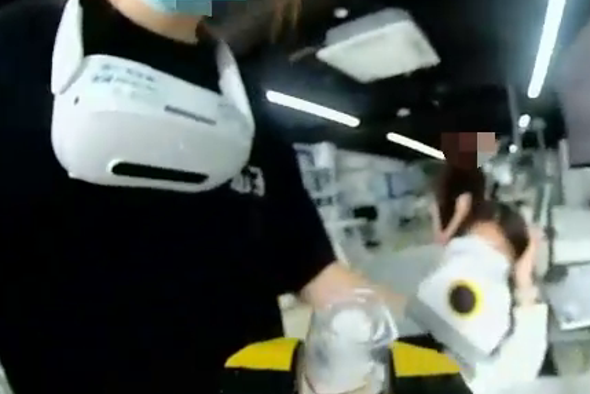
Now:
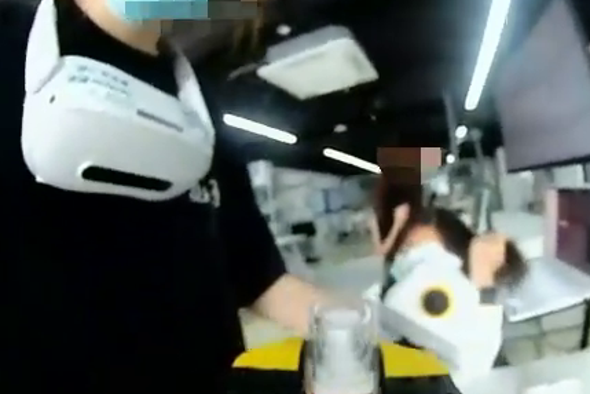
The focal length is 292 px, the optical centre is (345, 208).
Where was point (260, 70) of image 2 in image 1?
[320, 53]
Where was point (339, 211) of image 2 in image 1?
[401, 196]
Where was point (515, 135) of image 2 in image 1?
[577, 129]
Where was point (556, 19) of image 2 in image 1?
out of view
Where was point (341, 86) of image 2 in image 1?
[403, 70]
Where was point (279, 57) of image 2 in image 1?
[339, 39]
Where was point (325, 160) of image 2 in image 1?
[388, 144]
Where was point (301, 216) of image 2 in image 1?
[363, 200]
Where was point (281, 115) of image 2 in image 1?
[342, 97]
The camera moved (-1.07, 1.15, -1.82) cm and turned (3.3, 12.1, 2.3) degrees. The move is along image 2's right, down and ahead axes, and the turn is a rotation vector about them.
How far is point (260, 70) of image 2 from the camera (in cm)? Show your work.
Same point in image 1: (320, 53)
Lens distortion: too large to triangulate
Depth by eye ≈ 246.7 cm
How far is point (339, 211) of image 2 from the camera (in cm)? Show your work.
Same point in image 1: (401, 196)
Lens distortion: small
With the camera's turn undone = (401, 196) rotated by (-3.3, -12.1, -2.3) degrees = (338, 212)
Parallax in x = 338 - 339 = -1 px, too small to triangulate
Depth by eye ≈ 564.4 cm
